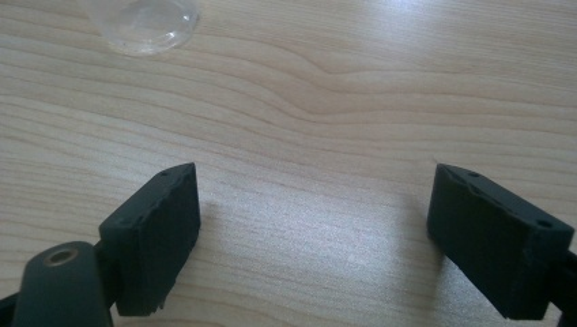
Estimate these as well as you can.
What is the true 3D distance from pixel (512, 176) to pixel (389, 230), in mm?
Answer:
55
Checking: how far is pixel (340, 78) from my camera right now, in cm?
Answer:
13.6
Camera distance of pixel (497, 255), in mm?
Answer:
66
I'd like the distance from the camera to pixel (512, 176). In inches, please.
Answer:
4.4
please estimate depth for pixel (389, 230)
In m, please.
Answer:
0.103
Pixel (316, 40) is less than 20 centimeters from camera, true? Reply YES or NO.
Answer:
YES.
